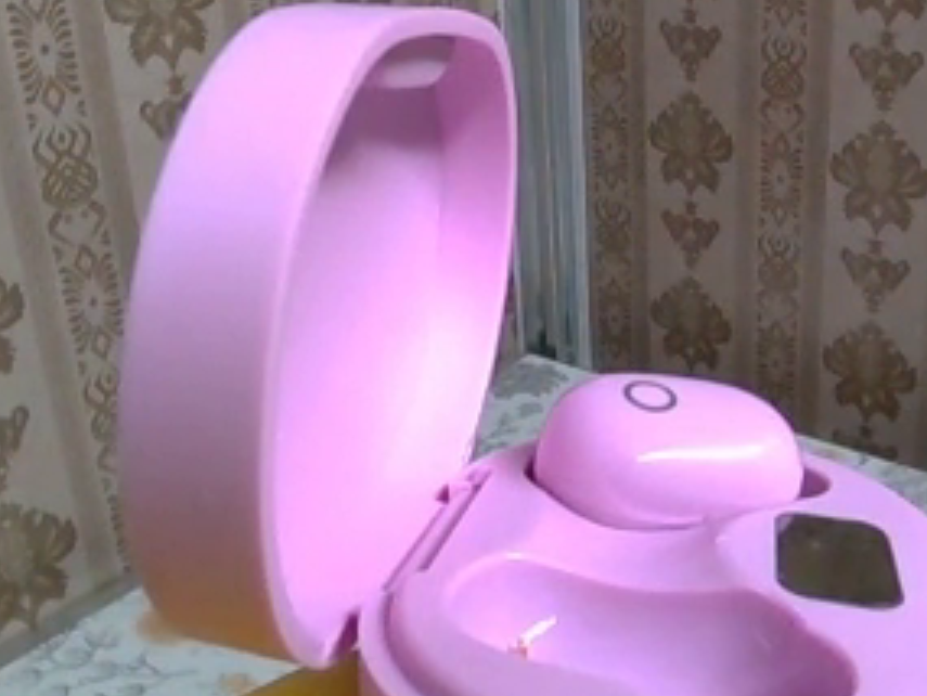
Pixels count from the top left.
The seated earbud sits 9 cm from the camera.
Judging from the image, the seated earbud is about 2 cm long.
